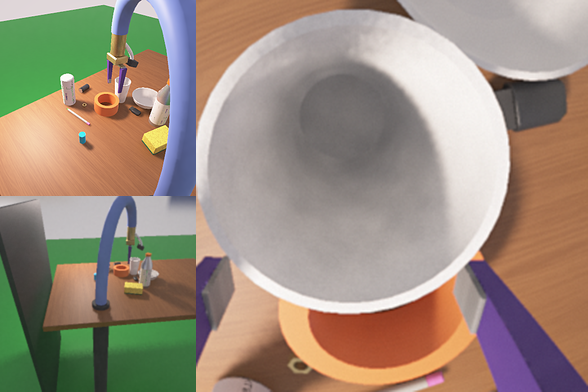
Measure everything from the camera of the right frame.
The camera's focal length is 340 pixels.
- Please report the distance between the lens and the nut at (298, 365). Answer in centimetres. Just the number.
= 21.5
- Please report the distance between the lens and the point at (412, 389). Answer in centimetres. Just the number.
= 23.5
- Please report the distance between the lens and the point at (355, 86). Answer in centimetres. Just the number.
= 15.7
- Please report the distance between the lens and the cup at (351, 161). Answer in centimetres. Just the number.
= 16.5
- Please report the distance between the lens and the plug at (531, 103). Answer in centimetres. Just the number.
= 16.3
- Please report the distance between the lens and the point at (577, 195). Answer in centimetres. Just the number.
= 20.6
